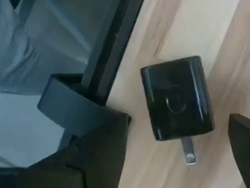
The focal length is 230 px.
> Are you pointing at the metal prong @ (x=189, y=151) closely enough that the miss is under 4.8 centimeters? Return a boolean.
true
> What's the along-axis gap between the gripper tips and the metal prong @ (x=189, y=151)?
Something like 0.010 meters.
